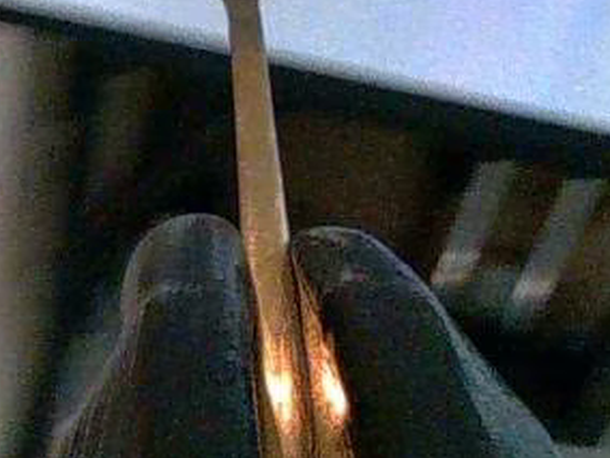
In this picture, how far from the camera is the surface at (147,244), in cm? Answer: 9.4 cm
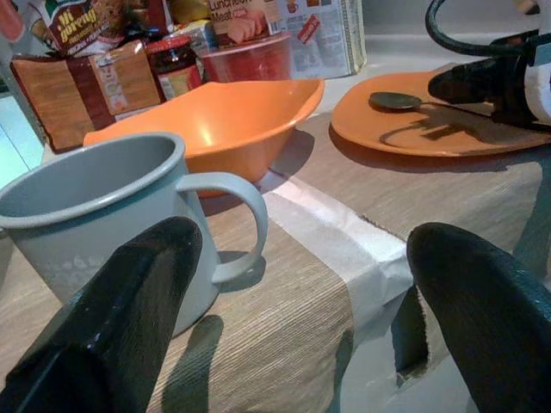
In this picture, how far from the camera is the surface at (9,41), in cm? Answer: 45.1 cm
